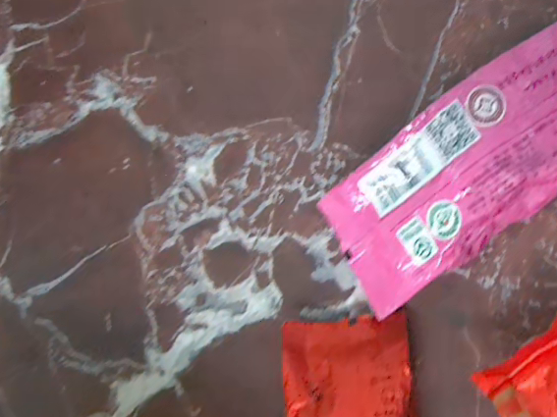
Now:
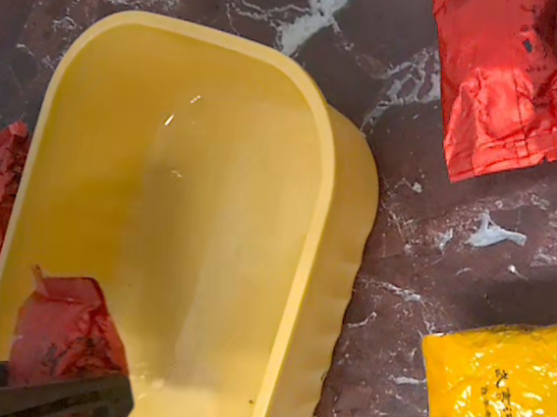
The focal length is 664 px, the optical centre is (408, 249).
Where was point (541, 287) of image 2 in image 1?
out of view
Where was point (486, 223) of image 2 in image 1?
out of view
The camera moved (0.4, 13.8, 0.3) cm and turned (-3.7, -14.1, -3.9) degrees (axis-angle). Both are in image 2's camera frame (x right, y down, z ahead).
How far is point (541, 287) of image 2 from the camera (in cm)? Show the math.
In image 1: out of view, so can't triangulate
Depth by eye ~ 27.8 cm
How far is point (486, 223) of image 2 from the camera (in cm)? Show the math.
In image 1: out of view, so can't triangulate
Depth by eye ~ 29.0 cm
